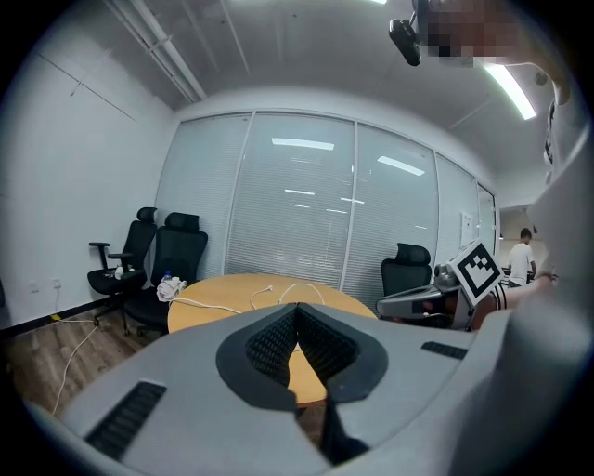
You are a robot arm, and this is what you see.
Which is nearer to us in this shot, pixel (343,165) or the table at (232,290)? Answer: table at (232,290)
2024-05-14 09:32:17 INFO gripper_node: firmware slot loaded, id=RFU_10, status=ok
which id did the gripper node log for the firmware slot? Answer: RFU_10
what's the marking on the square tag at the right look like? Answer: black and white blocky fiducial pattern
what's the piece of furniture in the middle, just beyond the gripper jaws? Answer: It's a table with a light wood-coloured top.
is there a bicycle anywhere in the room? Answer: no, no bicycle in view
